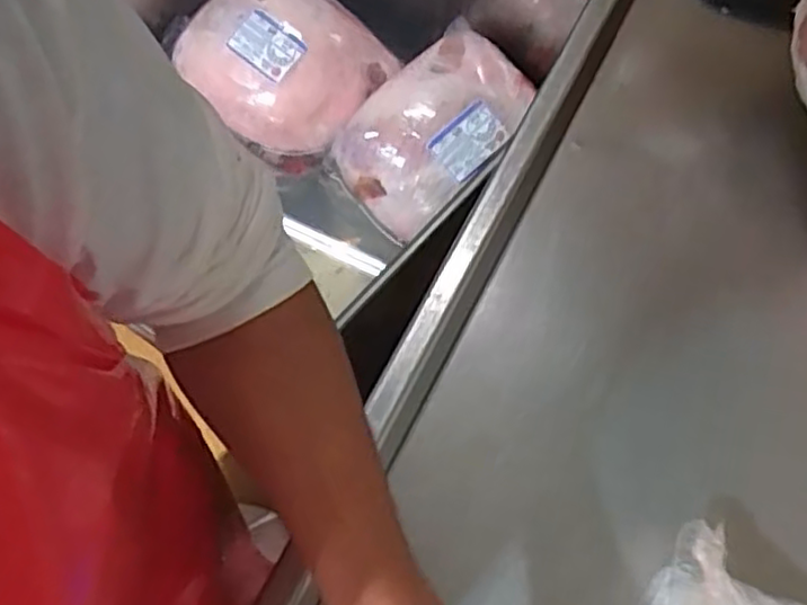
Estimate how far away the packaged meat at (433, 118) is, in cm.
112.6
